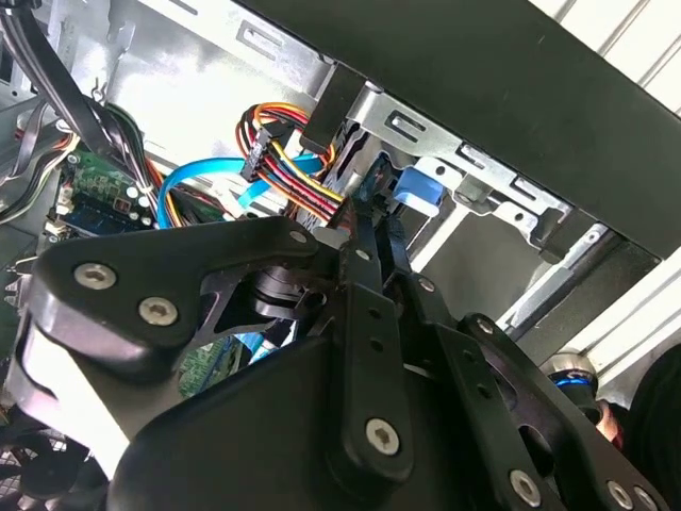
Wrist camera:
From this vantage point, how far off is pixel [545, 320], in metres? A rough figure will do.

0.16

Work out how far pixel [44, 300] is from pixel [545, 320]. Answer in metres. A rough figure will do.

0.16

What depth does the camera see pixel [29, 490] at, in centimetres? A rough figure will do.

31

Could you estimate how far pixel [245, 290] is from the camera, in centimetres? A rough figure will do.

11

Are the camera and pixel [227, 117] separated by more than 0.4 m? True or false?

false

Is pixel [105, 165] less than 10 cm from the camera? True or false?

false

